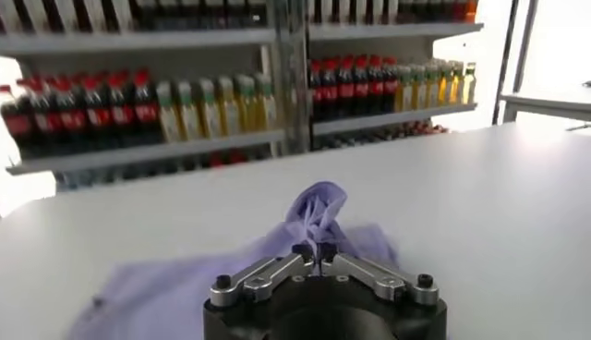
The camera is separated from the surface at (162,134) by 1.068 m.
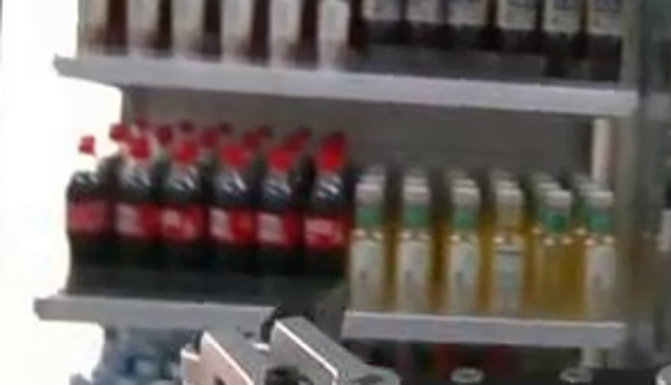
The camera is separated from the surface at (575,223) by 1.165 m.
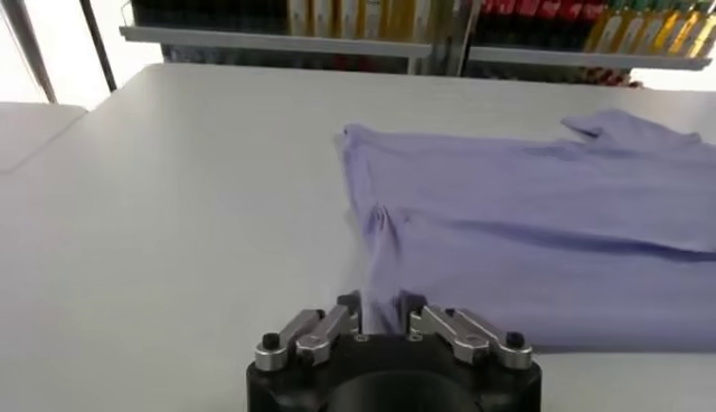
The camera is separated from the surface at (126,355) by 0.219 m.
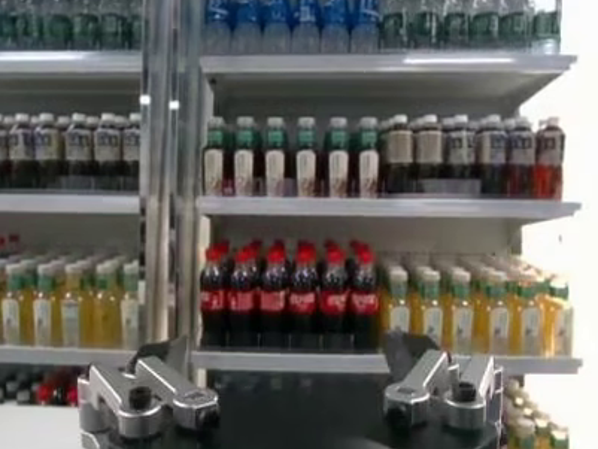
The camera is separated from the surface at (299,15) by 1.213 m.
